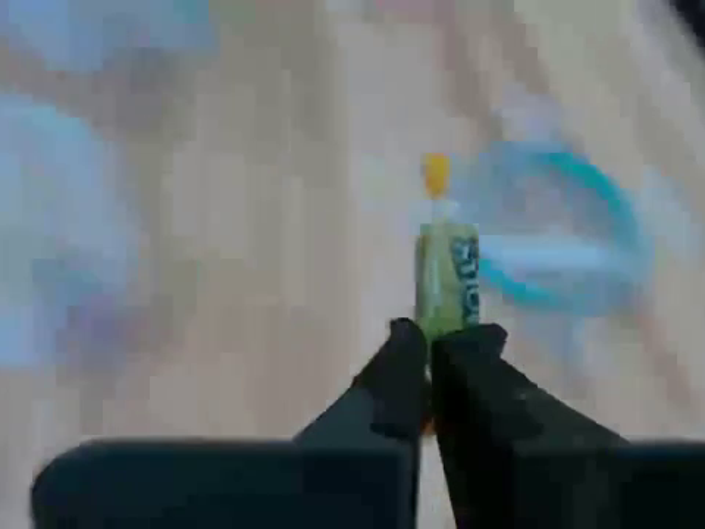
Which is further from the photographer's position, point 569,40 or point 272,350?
point 569,40

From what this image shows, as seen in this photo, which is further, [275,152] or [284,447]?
[275,152]

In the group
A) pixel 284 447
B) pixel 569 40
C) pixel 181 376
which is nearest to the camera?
pixel 284 447

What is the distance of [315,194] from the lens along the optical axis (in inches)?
11.02

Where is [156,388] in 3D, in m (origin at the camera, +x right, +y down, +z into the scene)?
(-0.089, 0.057, 0.224)

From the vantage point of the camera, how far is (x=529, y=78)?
12.78 inches

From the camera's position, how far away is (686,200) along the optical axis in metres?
0.266

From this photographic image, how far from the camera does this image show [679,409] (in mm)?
208

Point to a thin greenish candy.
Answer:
(447, 271)

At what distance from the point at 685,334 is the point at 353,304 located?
6.56 inches

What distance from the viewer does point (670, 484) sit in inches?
1.32

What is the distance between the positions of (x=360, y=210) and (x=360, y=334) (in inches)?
2.94

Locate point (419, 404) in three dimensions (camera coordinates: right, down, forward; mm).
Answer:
(10, 20, 68)

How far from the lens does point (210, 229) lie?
0.269 meters

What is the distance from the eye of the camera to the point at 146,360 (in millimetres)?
231

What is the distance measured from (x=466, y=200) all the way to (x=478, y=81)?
106 mm

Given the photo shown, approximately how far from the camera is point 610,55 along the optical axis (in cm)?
33.5

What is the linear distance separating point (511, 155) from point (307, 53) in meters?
0.165
